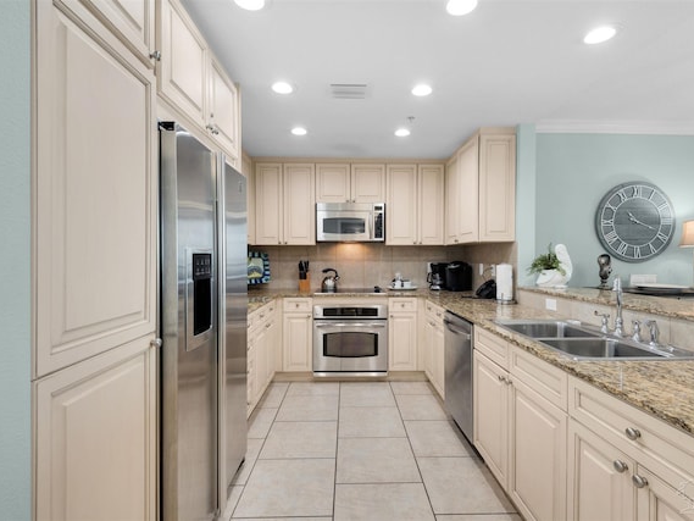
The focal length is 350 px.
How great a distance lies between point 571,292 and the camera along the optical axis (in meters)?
2.42

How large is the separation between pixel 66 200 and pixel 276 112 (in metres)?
2.19

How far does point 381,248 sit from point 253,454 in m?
2.69

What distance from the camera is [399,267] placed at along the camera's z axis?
433 centimetres

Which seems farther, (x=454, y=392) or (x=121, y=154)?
(x=454, y=392)

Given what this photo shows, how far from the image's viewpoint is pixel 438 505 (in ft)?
5.84

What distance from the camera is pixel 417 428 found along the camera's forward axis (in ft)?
8.55

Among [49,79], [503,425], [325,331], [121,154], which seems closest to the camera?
[49,79]

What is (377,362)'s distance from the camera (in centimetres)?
363

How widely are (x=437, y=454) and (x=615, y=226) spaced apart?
8.85 feet

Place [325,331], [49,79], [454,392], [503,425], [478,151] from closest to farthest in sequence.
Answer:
[49,79] < [503,425] < [454,392] < [478,151] < [325,331]

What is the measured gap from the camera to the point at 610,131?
3.12 metres

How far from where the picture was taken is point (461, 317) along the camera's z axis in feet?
8.03

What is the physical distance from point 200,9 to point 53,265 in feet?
4.64

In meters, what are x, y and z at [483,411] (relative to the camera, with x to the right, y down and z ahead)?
(0.83, 0.91, 2.07)

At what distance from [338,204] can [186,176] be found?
269 centimetres

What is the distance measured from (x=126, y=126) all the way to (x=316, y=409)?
8.50ft

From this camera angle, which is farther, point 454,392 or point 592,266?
point 592,266

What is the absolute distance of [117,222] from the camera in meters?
0.99

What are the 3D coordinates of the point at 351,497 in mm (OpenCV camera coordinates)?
(28, 1272, 1861)

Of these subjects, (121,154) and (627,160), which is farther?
(627,160)

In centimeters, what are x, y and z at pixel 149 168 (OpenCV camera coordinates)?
(-65, -30, 116)

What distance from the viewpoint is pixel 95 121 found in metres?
0.90
